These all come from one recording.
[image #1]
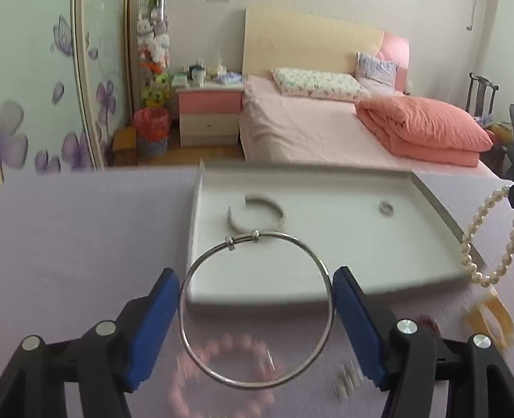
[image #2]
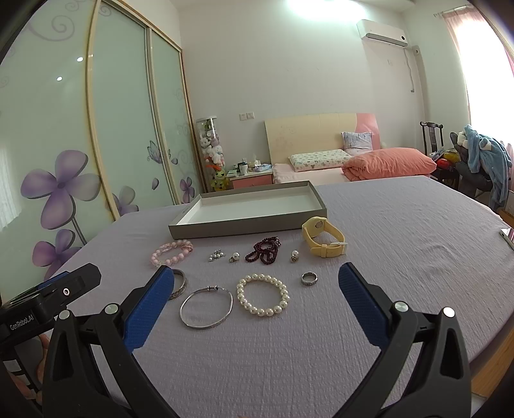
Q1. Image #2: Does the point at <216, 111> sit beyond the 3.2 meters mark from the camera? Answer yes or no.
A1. No

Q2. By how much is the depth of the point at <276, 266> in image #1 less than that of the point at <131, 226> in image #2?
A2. 0.26 meters

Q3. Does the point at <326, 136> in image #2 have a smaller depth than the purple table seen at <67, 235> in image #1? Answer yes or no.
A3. No

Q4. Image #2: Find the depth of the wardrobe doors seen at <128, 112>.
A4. Approx. 1.05 meters

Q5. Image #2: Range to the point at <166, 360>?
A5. Approx. 0.15 meters

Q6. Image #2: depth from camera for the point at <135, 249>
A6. Approx. 0.39 meters

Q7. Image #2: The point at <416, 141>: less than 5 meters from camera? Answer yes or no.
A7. Yes

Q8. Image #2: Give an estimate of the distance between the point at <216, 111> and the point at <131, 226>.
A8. Approx. 2.09 meters

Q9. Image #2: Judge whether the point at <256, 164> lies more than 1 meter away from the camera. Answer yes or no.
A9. Yes

